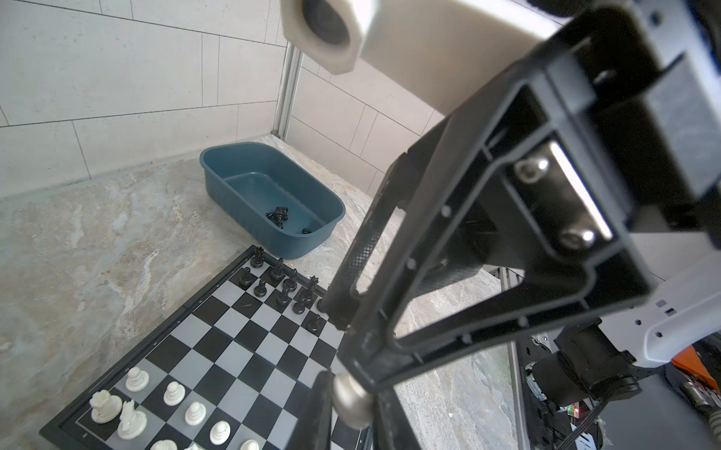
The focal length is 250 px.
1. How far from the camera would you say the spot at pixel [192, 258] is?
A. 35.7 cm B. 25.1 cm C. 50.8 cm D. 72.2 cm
A
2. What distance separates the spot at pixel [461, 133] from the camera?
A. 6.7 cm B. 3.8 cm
A
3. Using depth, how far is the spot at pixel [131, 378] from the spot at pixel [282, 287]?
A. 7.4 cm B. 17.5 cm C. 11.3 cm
B
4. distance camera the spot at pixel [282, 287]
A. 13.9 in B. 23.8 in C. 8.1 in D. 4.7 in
A
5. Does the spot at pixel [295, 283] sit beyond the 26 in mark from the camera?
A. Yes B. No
B
